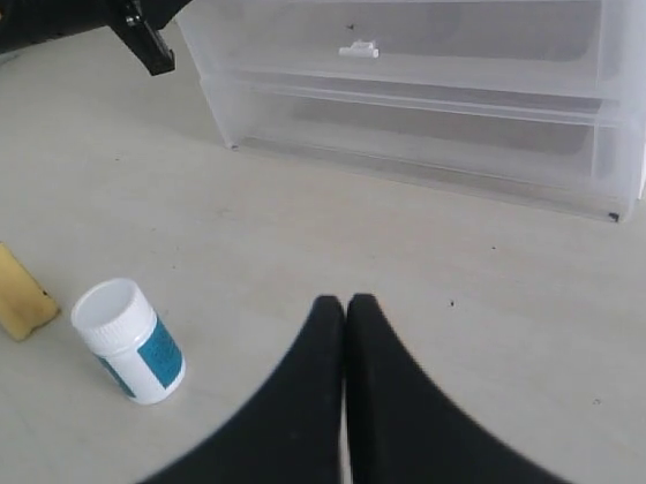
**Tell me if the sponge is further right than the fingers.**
No

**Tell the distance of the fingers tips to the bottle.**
215 mm

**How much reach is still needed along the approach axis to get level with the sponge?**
244 mm

